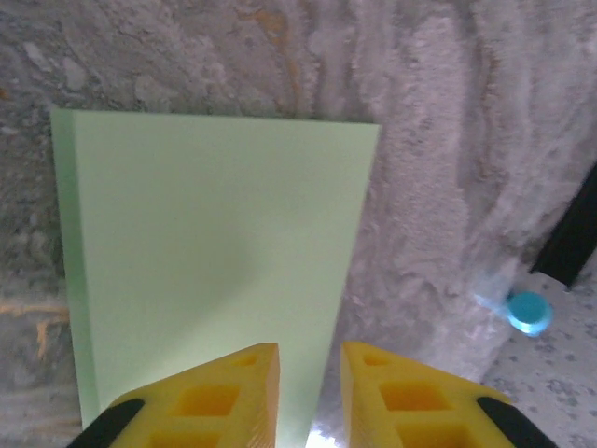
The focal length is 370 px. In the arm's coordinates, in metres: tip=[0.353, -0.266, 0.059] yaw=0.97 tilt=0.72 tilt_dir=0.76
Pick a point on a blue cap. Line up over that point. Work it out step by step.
Blue cap: at (529, 310)
Where the gripper would land: (231, 285)
Error right in the image ≈ 0.331 m
Error up in the image ≈ -0.221 m
Image right, in the arm's axes = (cos(yaw), sin(yaw)) = (cos(0.97), sin(0.97)) = (0.565, 0.825)
Image up, in the arm's axes = (-sin(yaw), cos(yaw)) = (-0.825, 0.565)
Move = error right × image right + error up × image up = 0.331 × (0.565, 0.825) + (-0.221) × (-0.825, 0.565) = (0.369, 0.148) m
New position = tip + move = (0.353, -0.266) + (0.369, 0.148) = (0.722, -0.118) m
Length of the move = √(0.369² + 0.148²) = 0.398 m
Lined up to begin with (within 0.02 m)? 0.398 ≥ 0.02, so no
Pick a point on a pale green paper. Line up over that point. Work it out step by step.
Pale green paper: at (210, 226)
Where the gripper would land: (231, 285)
Error right in the image ≈ -0.003 m
Error up in the image ≈ 0.024 m
Image right, in the arm's axes = (cos(yaw), sin(yaw)) = (cos(0.97), sin(0.97)) = (0.565, 0.825)
Image up, in the arm's axes = (-sin(yaw), cos(yaw)) = (-0.825, 0.565)
Move = error right × image right + error up × image up = -0.003 × (0.565, 0.825) + 0.024 × (-0.825, 0.565) = (-0.021, 0.011) m
New position = tip + move = (0.353, -0.266) + (-0.021, 0.011) = (0.332, -0.255) m
Length of the move = √((-0.021)² + 0.011²) = 0.024 m
Lined up to begin with (within 0.02 m)? 0.024 ≥ 0.02, so no
